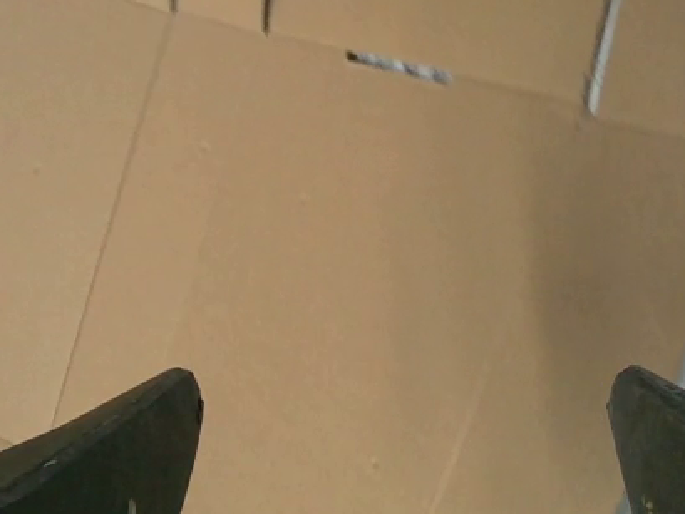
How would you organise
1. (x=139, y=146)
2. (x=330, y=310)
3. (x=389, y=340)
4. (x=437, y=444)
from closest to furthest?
(x=437, y=444) < (x=389, y=340) < (x=330, y=310) < (x=139, y=146)

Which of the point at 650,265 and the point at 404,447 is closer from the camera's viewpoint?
the point at 650,265

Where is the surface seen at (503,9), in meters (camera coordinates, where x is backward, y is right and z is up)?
(-0.246, 0.055, 0.084)

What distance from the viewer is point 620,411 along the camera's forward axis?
13.9 cm

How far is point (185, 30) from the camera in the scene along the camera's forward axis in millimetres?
345

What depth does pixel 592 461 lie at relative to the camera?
0.227 metres

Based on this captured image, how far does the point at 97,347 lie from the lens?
0.362 meters

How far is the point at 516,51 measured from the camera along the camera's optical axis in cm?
24.2

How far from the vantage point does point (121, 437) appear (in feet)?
0.361

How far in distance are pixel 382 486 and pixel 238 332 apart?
0.095 meters

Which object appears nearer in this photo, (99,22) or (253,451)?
(253,451)

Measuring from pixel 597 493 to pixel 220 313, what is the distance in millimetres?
175

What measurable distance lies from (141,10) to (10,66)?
81 mm

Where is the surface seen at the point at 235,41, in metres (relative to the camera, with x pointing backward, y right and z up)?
(-0.333, -0.047, 0.096)

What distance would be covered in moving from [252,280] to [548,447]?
144mm

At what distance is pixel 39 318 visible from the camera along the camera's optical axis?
37.9 centimetres

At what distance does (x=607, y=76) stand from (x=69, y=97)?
266mm

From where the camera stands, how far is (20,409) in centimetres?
38.4

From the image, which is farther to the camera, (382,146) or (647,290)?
(382,146)

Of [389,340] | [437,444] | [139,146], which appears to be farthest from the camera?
[139,146]

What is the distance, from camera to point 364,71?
0.949 feet

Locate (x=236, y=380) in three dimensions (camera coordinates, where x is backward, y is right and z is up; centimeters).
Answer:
(-31.5, -4.5, -5.3)

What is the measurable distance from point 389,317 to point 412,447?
0.048 m
